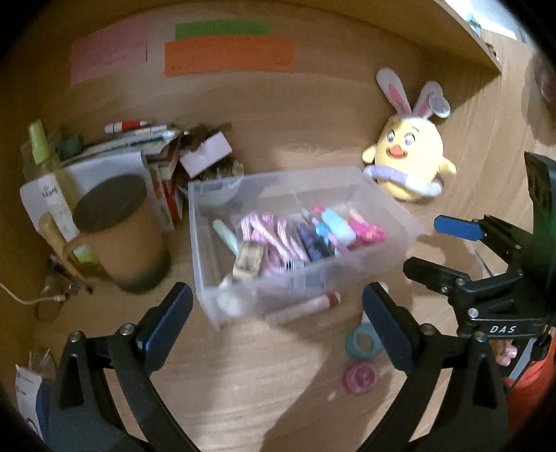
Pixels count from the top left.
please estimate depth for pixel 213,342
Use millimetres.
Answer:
182 mm
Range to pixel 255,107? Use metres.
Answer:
0.320 m
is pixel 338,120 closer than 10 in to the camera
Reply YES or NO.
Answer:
NO
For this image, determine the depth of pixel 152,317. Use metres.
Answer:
0.074 m
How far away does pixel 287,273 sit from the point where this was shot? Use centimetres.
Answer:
16.4 cm
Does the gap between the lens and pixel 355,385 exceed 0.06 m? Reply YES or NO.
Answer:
YES
